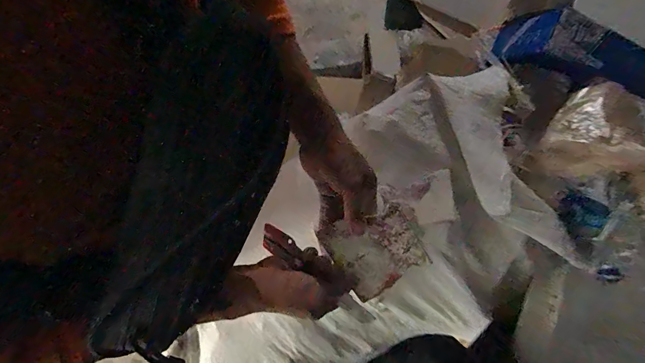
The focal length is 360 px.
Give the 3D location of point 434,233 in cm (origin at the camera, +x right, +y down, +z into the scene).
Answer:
(17.8, 8.2, 56.5)

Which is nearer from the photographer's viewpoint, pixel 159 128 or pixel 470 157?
pixel 159 128

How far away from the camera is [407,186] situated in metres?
0.577

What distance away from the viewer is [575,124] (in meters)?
0.568

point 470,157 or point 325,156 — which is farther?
point 470,157

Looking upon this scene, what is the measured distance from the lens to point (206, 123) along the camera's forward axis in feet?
1.320

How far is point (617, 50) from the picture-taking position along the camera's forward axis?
59.5 centimetres

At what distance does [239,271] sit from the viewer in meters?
0.409

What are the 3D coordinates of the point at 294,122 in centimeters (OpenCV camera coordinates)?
(-3.3, -6.9, 42.0)

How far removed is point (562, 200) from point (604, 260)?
10.8cm

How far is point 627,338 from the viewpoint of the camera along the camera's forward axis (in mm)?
683

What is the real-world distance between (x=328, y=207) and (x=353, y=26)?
130.6 centimetres

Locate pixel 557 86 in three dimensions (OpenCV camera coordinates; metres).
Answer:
(0.428, -0.173, 0.648)

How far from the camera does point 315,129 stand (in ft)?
1.383

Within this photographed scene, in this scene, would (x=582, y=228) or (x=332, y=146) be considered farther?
(x=582, y=228)

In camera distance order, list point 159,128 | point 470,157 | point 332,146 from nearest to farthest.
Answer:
point 159,128, point 332,146, point 470,157

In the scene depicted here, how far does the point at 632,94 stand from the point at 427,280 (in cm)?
46.4

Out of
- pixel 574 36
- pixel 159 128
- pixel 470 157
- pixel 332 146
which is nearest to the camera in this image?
pixel 159 128

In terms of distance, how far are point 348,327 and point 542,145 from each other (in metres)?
0.436

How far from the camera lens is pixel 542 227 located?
0.561 m

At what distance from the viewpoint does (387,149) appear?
58.9 centimetres

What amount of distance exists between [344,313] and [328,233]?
20.3cm

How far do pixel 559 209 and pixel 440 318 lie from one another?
262mm
